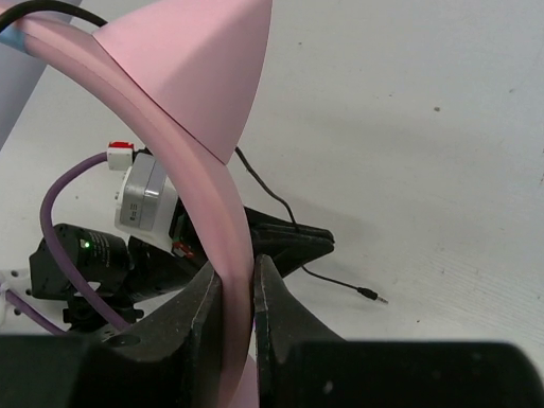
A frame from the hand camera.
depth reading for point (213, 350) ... 3.9 inches
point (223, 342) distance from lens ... 4.7 inches
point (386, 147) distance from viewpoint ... 18.7 inches
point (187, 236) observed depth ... 12.2 inches
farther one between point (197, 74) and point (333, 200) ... Point (333, 200)
